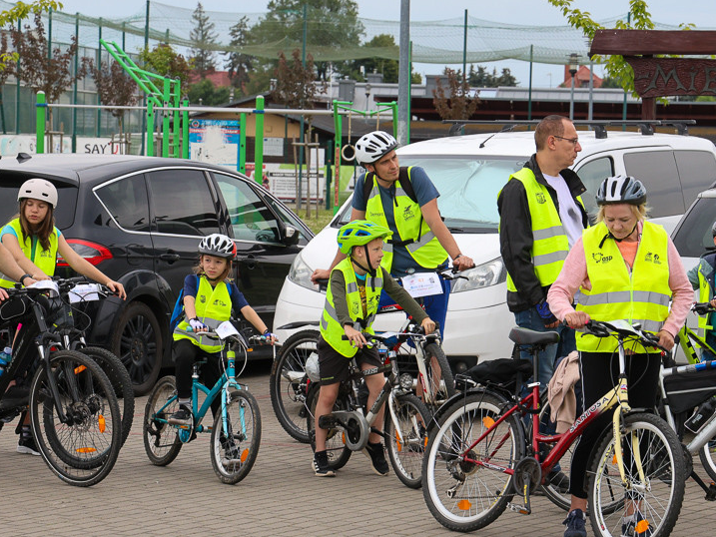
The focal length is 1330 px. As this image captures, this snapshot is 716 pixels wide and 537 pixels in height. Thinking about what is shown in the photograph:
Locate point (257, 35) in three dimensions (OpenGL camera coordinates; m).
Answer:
(-3.27, 7.56, -43.29)

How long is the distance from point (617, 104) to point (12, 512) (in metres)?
52.4

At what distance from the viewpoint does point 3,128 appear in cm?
3651

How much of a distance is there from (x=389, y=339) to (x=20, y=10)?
14165 mm

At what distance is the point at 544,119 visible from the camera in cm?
716

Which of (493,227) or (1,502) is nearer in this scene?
(1,502)

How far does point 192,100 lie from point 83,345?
6653cm

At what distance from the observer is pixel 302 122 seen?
3292cm

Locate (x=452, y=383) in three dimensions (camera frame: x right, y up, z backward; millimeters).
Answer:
(546, -664, -7636)

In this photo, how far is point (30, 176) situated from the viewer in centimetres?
981

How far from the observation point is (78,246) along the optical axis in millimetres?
9728

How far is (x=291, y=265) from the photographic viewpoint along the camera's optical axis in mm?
11107

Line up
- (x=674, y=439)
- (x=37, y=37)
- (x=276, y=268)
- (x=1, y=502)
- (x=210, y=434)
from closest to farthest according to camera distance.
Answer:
1. (x=674, y=439)
2. (x=1, y=502)
3. (x=210, y=434)
4. (x=276, y=268)
5. (x=37, y=37)

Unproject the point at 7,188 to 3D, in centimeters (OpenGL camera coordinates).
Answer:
(-257, 59, -982)

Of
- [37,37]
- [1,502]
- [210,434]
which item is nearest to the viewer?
[1,502]

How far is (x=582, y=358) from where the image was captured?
6099 mm

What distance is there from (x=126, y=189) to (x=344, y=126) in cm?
4748

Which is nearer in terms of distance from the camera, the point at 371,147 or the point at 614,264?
the point at 614,264

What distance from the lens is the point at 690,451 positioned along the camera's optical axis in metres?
6.61

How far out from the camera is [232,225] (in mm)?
11280

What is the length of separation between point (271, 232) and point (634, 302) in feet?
19.7

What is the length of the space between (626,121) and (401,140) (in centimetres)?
719

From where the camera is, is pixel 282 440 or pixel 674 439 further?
pixel 282 440
